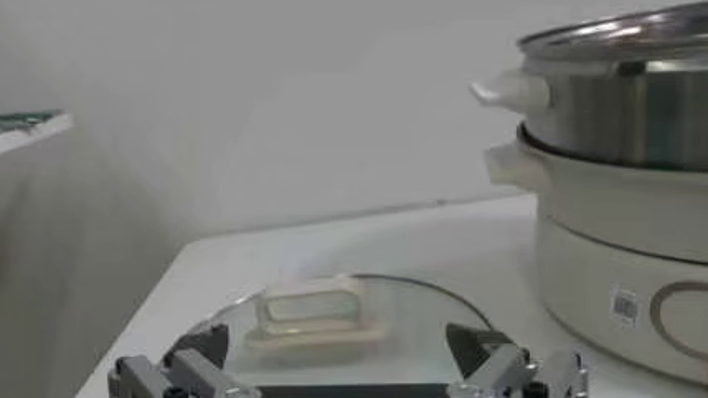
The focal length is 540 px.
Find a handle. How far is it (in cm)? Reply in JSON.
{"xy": [515, 93], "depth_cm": 38.0}
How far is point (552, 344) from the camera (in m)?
0.418
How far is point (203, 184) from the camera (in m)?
0.762
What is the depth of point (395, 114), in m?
0.714
